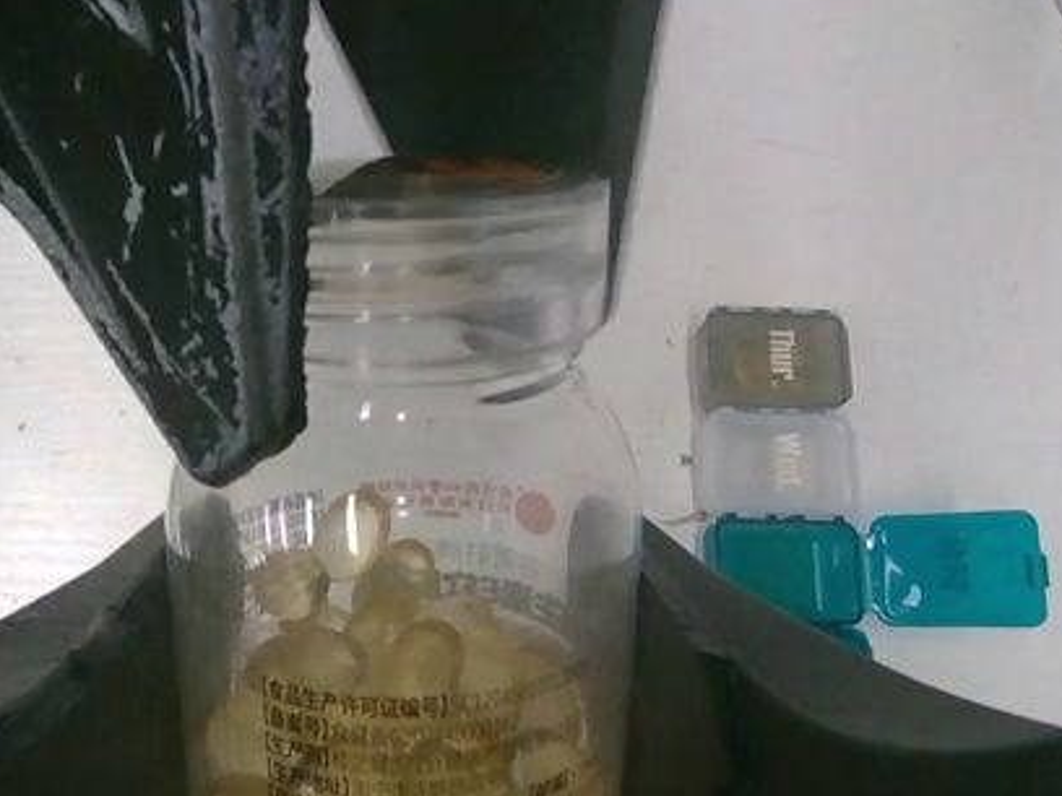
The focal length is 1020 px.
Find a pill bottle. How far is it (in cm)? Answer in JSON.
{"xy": [404, 599], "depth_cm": 8.9}
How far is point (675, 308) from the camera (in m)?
0.302
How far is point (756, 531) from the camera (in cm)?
26.5
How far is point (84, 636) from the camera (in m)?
0.091
